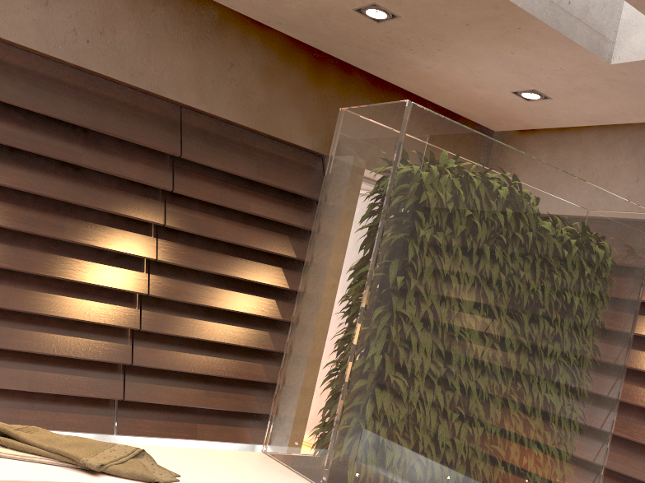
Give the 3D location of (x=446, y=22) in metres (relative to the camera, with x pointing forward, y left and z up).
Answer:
(3.37, -0.56, 1.00)

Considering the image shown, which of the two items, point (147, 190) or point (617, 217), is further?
point (147, 190)

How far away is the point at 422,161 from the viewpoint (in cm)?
228

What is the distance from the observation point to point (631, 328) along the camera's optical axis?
3.01 meters

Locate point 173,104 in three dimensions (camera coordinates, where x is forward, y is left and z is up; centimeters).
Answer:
(403, 82, 75)

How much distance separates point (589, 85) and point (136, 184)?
240 centimetres

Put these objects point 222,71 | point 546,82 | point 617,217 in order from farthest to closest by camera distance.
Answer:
point 222,71, point 546,82, point 617,217

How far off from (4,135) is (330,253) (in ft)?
6.28

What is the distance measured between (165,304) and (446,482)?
2073 millimetres

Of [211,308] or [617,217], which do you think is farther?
[211,308]

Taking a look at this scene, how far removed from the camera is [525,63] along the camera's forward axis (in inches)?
143

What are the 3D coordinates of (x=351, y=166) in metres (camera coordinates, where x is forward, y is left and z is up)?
(2.39, -0.09, 0.24)

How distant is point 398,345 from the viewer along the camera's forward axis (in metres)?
2.28

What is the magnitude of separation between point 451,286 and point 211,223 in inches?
78.8

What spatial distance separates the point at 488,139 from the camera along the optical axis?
96.1 inches

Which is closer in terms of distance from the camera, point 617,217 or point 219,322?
point 617,217

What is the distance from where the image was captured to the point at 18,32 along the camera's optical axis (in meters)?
3.49

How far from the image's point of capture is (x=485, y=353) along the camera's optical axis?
252 cm

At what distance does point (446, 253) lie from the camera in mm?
2372

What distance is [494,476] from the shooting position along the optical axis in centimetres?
260

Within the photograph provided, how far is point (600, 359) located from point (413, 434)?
99 centimetres

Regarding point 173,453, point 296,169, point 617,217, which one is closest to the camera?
point 173,453

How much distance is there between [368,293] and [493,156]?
2.19 feet
